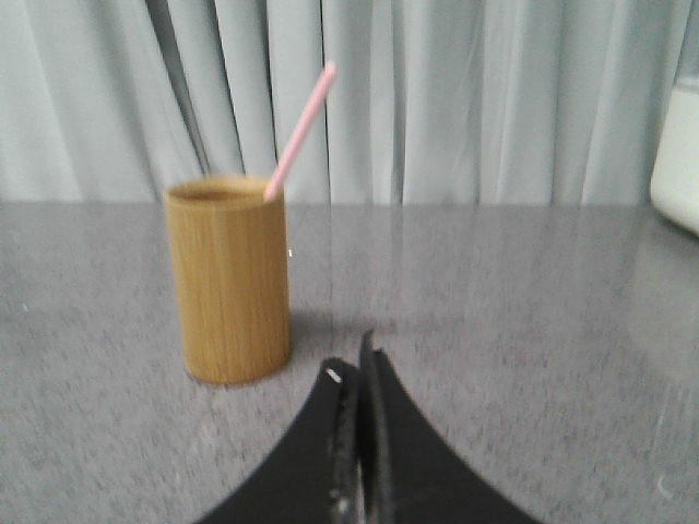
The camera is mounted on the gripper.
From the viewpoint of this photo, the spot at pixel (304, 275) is 56.3 centimeters away.
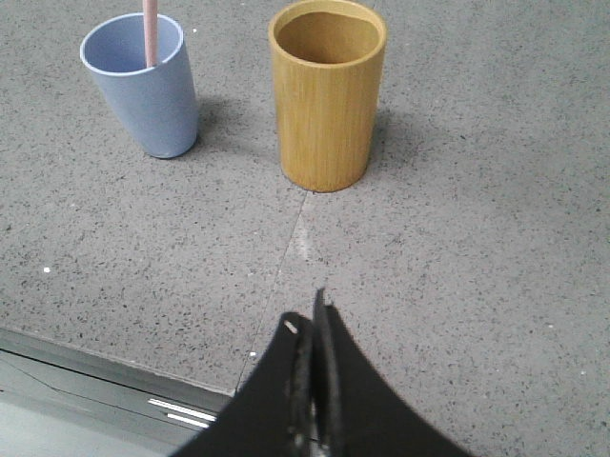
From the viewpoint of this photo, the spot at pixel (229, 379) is 32.0 centimeters away.
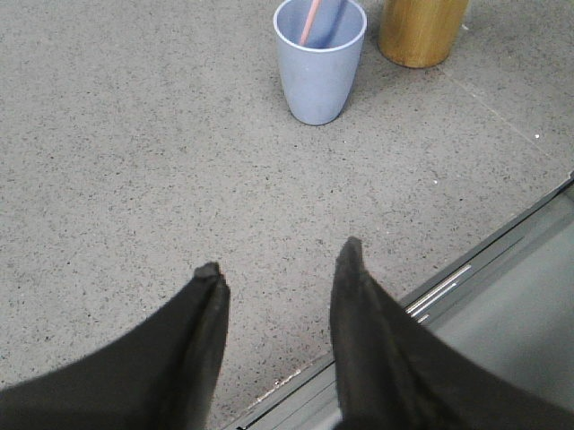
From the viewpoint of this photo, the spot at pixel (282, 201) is 40.1 centimeters away.
